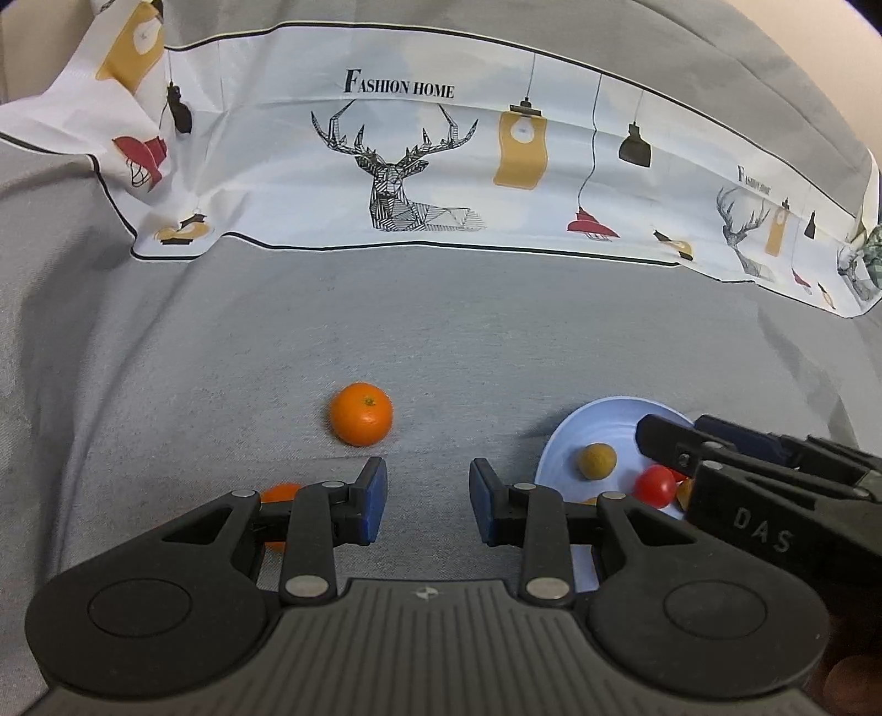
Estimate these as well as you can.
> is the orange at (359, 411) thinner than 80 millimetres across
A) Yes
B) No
A
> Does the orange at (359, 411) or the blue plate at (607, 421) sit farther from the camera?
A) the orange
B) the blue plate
B
